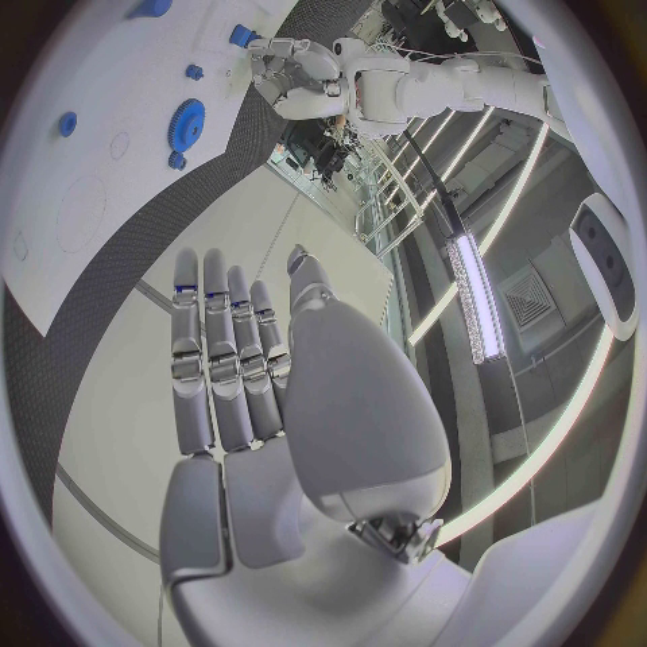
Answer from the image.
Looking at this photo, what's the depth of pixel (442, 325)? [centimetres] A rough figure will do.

227 cm.

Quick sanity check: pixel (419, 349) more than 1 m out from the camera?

Yes.

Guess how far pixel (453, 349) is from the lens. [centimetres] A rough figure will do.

202 cm.

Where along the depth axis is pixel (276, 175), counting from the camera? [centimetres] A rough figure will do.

110 cm.

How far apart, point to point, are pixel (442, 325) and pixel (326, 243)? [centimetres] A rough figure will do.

207 cm.

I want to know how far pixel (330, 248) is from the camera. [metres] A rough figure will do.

1.29 m.

